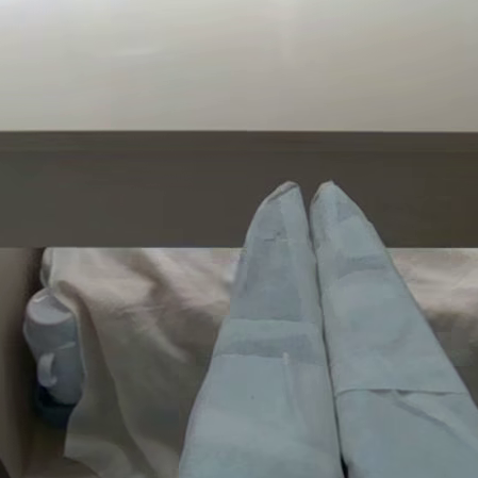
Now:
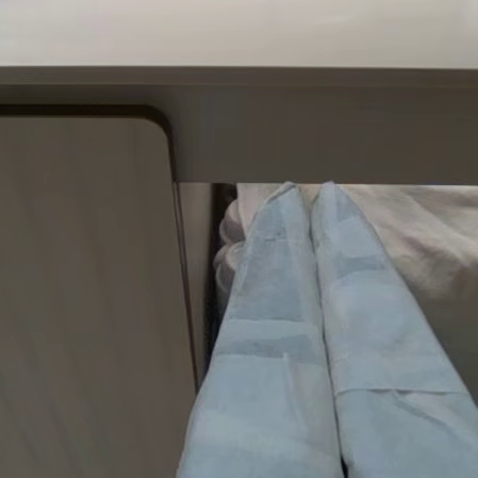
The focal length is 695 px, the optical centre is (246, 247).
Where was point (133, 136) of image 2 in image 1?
out of view
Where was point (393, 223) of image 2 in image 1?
[210, 266]
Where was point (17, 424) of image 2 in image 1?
out of view
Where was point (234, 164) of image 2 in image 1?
out of view
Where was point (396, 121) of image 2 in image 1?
[84, 185]
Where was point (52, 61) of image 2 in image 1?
out of view
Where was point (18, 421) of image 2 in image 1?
out of view
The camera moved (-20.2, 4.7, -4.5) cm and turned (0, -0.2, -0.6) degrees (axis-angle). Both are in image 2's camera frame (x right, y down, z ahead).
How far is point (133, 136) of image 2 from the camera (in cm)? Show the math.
Same point in image 1: out of view, so can't triangulate
Depth ≈ 47.7 cm
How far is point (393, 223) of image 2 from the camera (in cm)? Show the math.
Same point in image 1: (210, 266)
Lens distortion: small
With the camera's turn undone = (210, 266) rotated by (0, 0.2, 0.6) degrees = (212, 266)
Disparity in x = 212 - 393 = -181 px
Pixels from centre = 212 - 246 = -34 px
Depth = (focal length * move right - pixels from centre * move ahead) / disparity = (695 * (-20.2) - (-34) * (-4.5)) / (-181) = (-14039 - 153) / (-181) = -14192 / (-181) = 78.4 cm
